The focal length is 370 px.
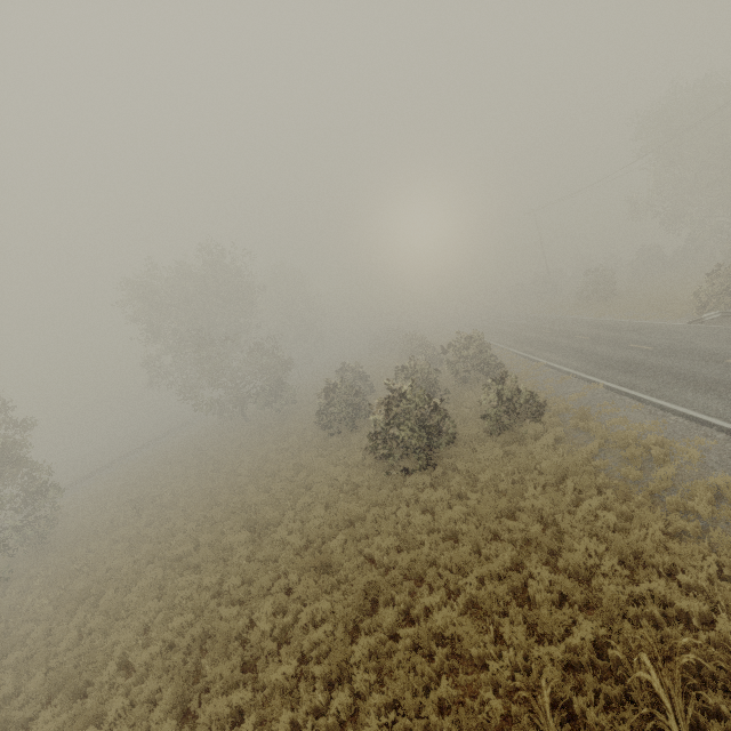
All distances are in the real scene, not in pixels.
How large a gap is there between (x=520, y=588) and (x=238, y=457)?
76.3 ft

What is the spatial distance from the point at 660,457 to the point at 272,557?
40.9ft

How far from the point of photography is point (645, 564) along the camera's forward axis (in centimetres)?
772

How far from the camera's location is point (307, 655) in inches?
328

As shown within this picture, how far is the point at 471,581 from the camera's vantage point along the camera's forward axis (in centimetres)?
838

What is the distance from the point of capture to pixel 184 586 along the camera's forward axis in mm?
12617

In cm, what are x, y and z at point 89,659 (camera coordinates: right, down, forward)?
(-787, 839, 1042)

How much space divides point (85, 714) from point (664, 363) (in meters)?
22.6

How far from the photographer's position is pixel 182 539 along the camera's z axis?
15516 millimetres

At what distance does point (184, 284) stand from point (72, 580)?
22985mm

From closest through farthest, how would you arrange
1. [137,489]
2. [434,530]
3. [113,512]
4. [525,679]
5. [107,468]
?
[525,679] → [434,530] → [113,512] → [137,489] → [107,468]

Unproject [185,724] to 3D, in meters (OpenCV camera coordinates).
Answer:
(-3.79, 7.56, 7.70)

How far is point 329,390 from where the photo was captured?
22797 millimetres

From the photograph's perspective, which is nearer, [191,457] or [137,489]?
[137,489]

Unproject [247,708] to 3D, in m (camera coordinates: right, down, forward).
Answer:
(-2.47, 7.18, 7.64)

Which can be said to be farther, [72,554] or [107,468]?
[107,468]

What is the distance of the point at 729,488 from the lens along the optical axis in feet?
27.6

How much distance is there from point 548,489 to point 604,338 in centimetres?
1620

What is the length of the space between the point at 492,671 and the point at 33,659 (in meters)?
13.9

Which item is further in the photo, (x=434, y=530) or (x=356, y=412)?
(x=356, y=412)

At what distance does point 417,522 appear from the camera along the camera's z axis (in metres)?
11.3

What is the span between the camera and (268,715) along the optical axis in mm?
7199

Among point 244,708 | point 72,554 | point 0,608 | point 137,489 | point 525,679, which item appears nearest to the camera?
point 525,679
